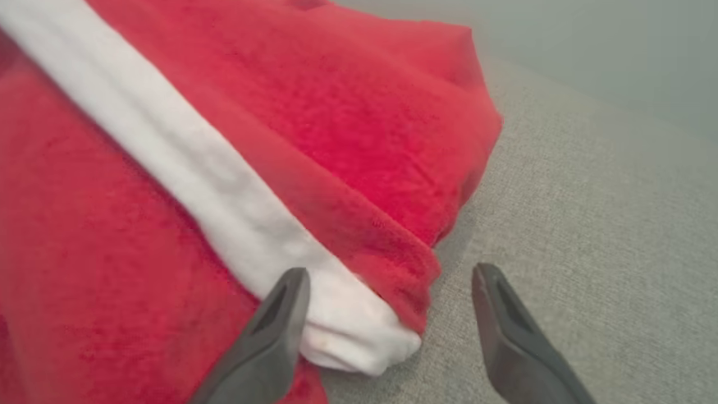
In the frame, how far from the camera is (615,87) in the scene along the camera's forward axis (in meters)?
0.538

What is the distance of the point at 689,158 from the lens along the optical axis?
9.49 inches

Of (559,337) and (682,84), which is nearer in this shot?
(559,337)

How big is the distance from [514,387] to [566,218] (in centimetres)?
14.2

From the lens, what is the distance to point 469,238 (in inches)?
7.10

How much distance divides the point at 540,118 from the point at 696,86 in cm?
39.3

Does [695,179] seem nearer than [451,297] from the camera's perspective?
No

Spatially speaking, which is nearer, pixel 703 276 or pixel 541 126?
pixel 703 276

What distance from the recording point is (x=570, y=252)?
0.175m

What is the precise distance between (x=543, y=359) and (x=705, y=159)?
257mm

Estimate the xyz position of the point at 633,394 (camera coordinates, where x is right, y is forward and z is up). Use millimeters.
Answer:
(94, 126, -66)

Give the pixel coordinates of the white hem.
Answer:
[343, 333]

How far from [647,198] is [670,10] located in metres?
0.406

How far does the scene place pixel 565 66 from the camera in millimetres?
557

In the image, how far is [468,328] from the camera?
146 mm

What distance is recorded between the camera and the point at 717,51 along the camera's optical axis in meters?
0.463

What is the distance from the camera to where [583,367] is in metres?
0.133

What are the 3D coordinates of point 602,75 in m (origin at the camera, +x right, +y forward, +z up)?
(0.329, 0.539, 0.171)
